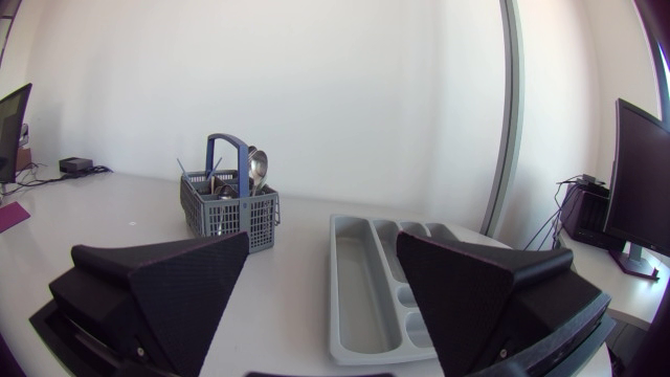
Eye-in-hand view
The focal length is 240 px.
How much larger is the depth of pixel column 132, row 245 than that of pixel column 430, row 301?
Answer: 0.270 m
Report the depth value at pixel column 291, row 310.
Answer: 0.295 m
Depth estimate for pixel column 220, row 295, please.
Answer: 0.082 m
